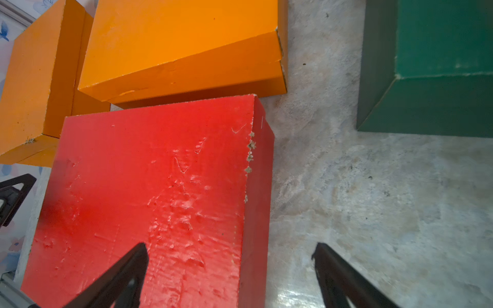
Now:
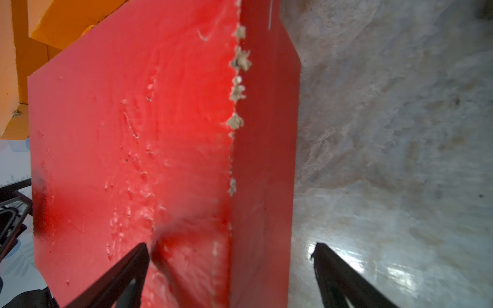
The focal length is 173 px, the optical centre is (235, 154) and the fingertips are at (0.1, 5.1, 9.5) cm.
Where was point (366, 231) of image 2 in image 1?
[314, 243]
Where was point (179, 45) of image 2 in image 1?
[220, 131]
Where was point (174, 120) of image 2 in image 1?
[213, 165]
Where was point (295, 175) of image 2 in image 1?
[270, 205]
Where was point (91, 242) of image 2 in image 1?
[122, 247]
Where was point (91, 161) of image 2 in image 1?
[136, 187]
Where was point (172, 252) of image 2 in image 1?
[203, 240]
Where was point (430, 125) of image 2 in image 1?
[341, 178]
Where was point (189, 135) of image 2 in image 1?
[222, 174]
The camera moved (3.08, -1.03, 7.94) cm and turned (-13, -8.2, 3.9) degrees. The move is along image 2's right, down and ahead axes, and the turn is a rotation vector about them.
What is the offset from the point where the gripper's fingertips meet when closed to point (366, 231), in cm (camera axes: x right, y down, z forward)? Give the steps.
Match in image 1: (314, 243)
Lens distortion: small, but non-square pixels can throw off triangulation
Depth ≈ 14.0 cm
Right of the camera ≈ 10.6 cm
Down from the camera ≈ 5.8 cm
Offset = (right, down, depth) - fingertips = (10.6, 5.8, 14.0) - (0.1, 5.1, 9.5) = (10.5, 0.7, 4.5) cm
Between the fingers? no
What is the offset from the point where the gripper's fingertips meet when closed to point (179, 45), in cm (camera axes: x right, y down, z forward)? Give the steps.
Match in image 1: (220, 131)
Lens distortion: small
Without the rotation = (220, 131) rotated by (13, 8.2, -3.9) degrees = (242, 89)
Parallax in x = 242 - 179 = 63 px
Pixels from centre = 242 - 235 = 7 px
Depth = (focal length * move right - pixels from centre * move ahead) / parallax = (173 * 3.08 - 7 * 7.94) / 63 = (532.84 - 55.58) / 63 = 477.26 / 63 = 7.6 cm
Right of the camera ≈ -2.4 cm
Down from the camera ≈ -4.5 cm
Offset = (right, down, depth) - fingertips = (-2.4, -4.5, 7.6) - (0.1, 5.1, 9.5) = (-2.5, -9.6, -1.9) cm
Between the fingers? no
